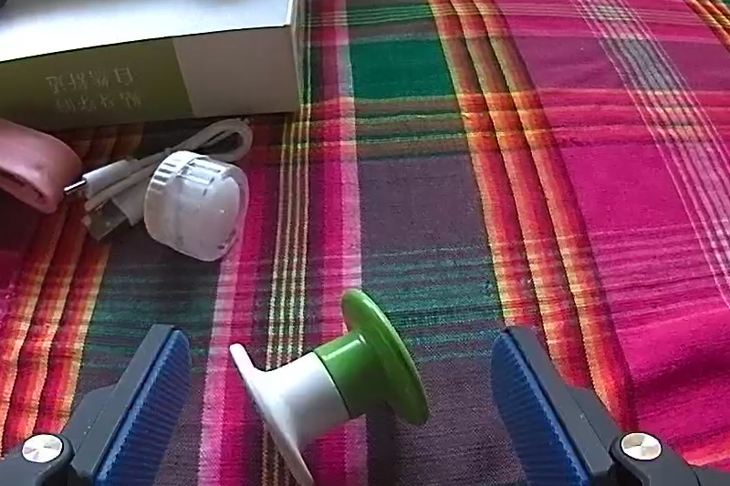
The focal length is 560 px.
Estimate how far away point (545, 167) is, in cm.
17.2
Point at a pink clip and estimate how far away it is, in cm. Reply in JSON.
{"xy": [17, 159], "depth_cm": 15.9}
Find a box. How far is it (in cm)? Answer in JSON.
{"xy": [113, 26], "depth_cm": 24.1}
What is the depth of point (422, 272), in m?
0.150
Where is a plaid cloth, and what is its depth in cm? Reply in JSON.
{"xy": [555, 121], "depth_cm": 18.5}
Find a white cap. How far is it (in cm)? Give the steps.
Location: (194, 203)
Edge pixels: (179, 251), (209, 158)
Size in the image = sqrt((209 - 179)**2 + (251 - 158)**2) = 98 px
Real size ~ 2.6 cm
Distance from the camera = focal length * real size / size in the image = 560 * 2.6 / 98 = 14.9 cm
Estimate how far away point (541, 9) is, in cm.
23.2
